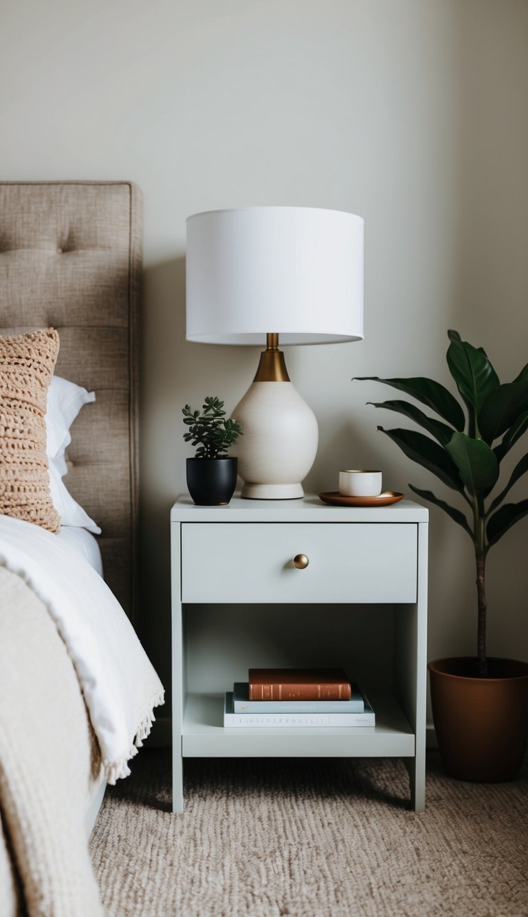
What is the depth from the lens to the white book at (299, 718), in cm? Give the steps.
Opposite edges: (223, 710), (374, 713)
Actual span across the line of sight ~ 31.9 cm
Apparent span = sqrt((374 - 223)**2 + (713 - 710)**2) = 151 px
Focal length ~ 790 px
Depth = focal length * actual span / apparent span = 790 * 31.9 / 151 = 166.9 cm
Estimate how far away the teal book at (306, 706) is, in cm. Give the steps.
Opposite edges: (232, 697), (364, 701)
Actual span across the line of sight ~ 27.8 cm
Apparent span = sqrt((364 - 232)**2 + (701 - 697)**2) = 132 px
Depth = focal length * actual span / apparent span = 790 * 27.8 / 132 = 166.4 cm
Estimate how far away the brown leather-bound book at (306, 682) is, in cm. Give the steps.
Opposite edges: (248, 684), (351, 684)
Actual span across the line of sight ~ 21.9 cm
Apparent span = 351 - 248 = 103 px
Depth = focal length * actual span / apparent span = 790 * 21.9 / 103 = 168.0 cm
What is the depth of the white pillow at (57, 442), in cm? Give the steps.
Opposite edges: (68, 381), (75, 527)
Actual span across the line of sight ~ 33.6 cm
Apparent span = sqrt((75 - 68)**2 + (527 - 381)**2) = 146 px
Depth = focal length * actual span / apparent span = 790 * 33.6 / 146 = 181.8 cm
